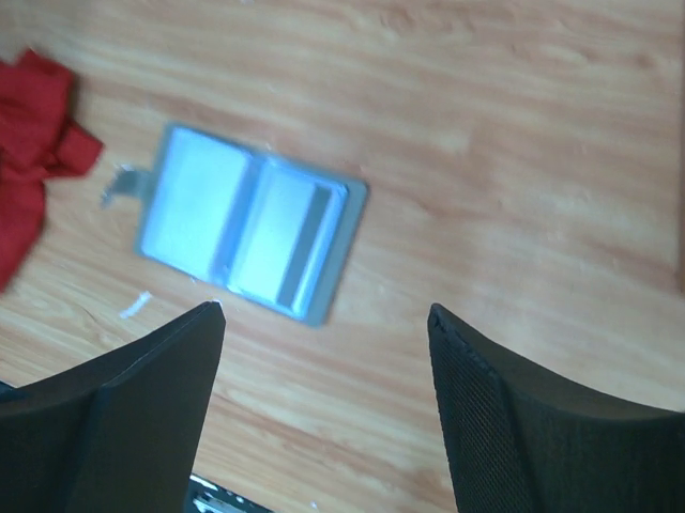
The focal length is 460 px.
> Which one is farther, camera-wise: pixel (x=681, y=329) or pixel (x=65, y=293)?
Pixel (x=65, y=293).
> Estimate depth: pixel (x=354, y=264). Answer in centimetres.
31.6 centimeters.
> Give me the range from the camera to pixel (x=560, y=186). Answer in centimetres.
28.4 centimeters.
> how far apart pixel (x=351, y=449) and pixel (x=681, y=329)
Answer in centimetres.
22.4 centimeters.
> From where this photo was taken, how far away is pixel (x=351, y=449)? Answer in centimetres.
32.7 centimeters.
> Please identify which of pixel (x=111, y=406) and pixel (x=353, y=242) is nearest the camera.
Pixel (x=111, y=406).
